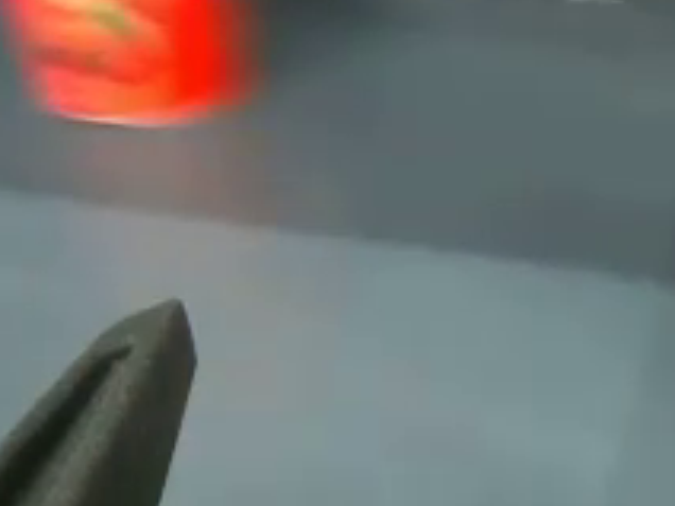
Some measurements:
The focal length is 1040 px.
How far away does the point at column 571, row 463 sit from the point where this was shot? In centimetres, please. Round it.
24 centimetres from the camera.
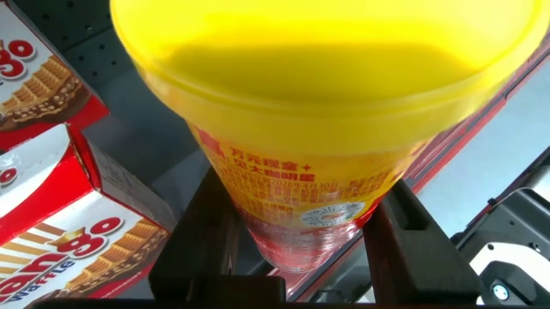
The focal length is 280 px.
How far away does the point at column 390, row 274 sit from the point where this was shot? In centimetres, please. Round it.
7 centimetres from the camera.
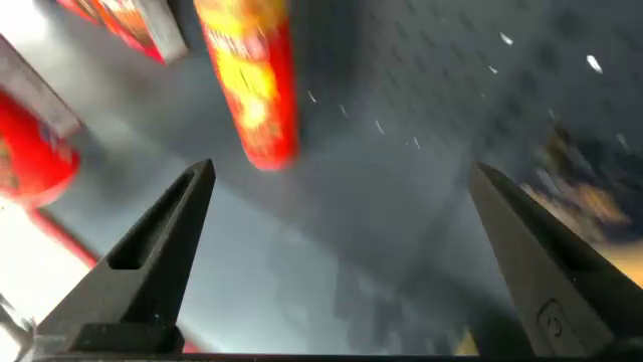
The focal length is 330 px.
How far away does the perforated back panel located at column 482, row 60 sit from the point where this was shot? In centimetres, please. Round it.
28 centimetres from the camera.
